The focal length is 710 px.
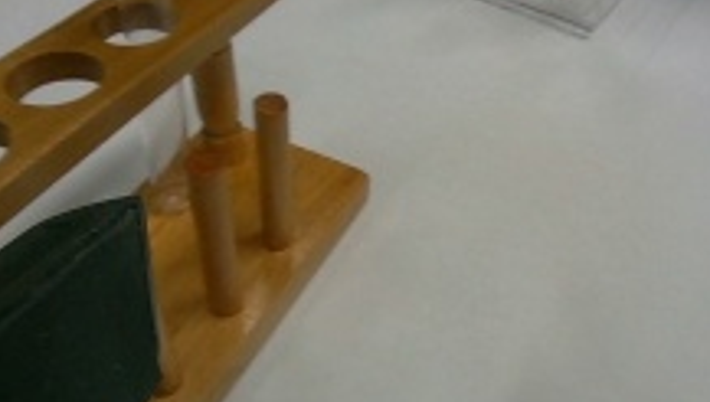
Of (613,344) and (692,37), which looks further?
(692,37)

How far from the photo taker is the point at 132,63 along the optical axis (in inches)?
7.27

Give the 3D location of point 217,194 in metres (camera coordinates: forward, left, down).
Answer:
(0.181, 0.034, -0.002)

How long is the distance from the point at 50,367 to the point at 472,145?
0.799 ft

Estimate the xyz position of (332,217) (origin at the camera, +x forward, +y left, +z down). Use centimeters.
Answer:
(24.7, 0.7, 0.6)

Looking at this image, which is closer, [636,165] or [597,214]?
[597,214]

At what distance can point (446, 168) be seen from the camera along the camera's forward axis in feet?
0.94

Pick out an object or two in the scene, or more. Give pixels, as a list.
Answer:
- wooden rack (63, 102)

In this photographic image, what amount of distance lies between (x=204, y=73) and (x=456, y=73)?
0.469 ft

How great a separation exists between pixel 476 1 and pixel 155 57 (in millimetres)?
238

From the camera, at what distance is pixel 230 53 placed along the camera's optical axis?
23.0cm

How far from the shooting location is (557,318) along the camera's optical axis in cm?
23.4

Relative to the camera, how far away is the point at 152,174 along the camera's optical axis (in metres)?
0.24

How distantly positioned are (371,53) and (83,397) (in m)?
0.28

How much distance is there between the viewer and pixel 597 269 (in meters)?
0.25

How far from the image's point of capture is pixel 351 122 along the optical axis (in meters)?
0.31

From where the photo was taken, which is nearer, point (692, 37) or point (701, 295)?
point (701, 295)

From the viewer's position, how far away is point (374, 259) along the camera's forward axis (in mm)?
252
